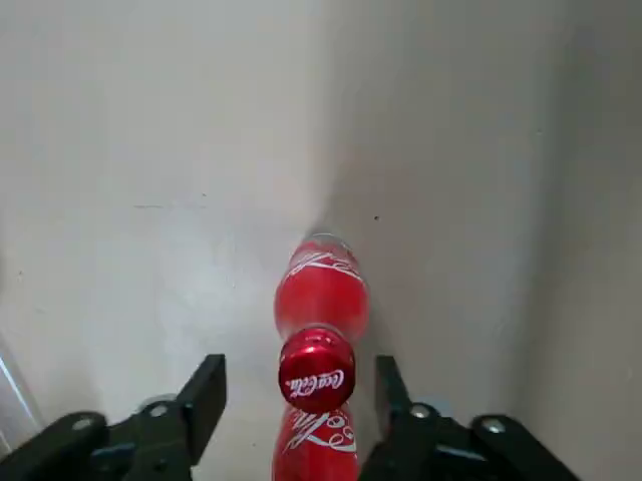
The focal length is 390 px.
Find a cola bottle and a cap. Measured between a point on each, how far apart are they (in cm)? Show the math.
Cola bottle: at (322, 305), depth ≈ 17.7 cm
Cap: at (317, 358), depth ≈ 13.4 cm
Gap across the image ≈ 1.2 cm
Depth gap = 17.7 - 13.4 = 4.3 cm
Total distance = sqrt(gap across the image^2 + depth gap^2) = sqrt(1.2^2 + 4.3^2) = 4.5 cm
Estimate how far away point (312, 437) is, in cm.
22.6
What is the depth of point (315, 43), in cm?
28.7
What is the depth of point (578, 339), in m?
0.325
